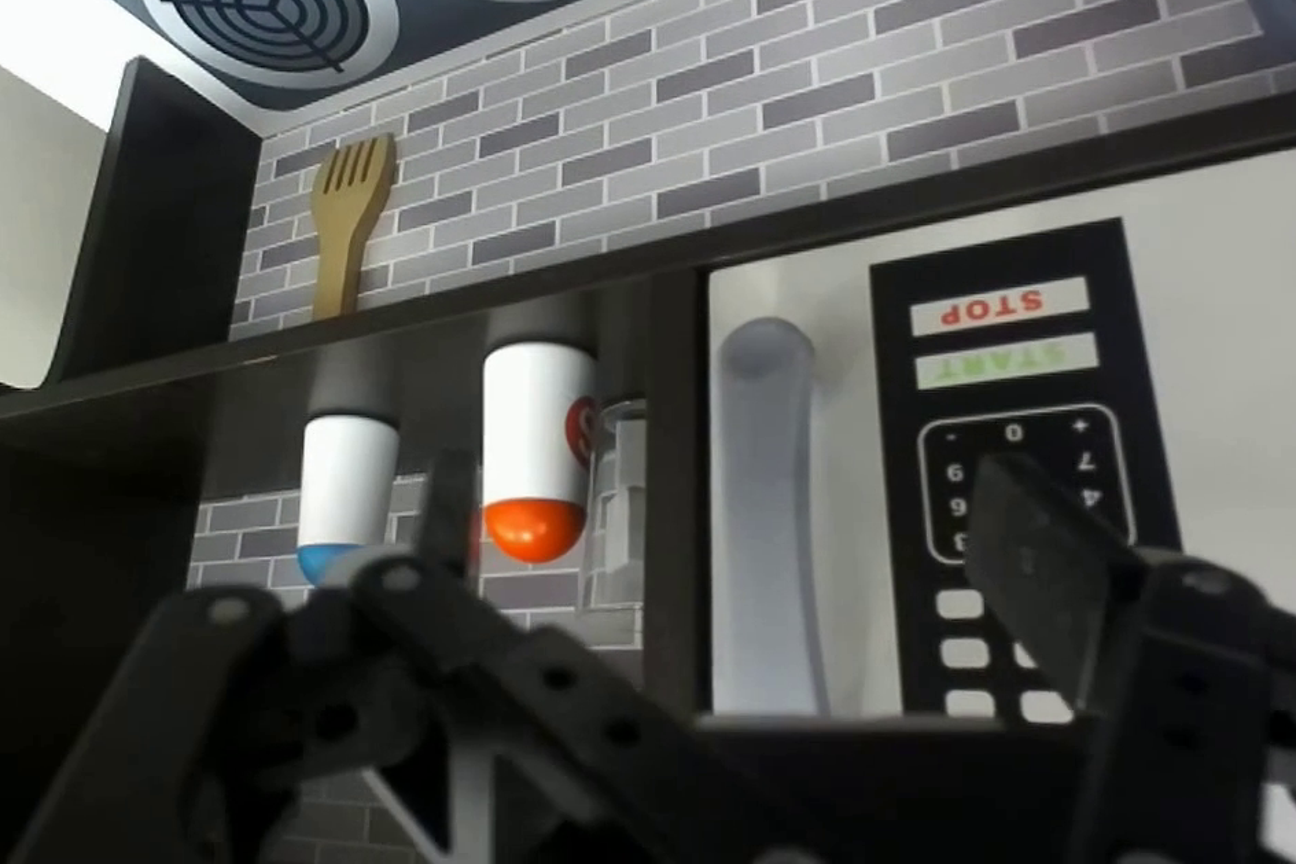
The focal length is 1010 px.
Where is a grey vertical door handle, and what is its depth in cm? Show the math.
Location: (769, 492)
Edge pixels: (711, 517), (810, 517)
Span in pixels = 810 - 711 = 99 px
Physical span ≈ 2.0 cm
Distance = focal length × physical span / span in pixels = 1010 × 2.0 / 99 = 20.4 cm
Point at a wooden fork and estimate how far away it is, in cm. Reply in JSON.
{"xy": [349, 219], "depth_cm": 49.3}
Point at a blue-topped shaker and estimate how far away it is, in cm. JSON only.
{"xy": [349, 473], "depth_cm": 35.0}
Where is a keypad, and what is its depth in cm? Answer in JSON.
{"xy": [1020, 356], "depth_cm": 19.7}
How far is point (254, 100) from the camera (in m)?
0.533
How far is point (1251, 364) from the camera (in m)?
0.177
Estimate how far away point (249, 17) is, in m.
0.475
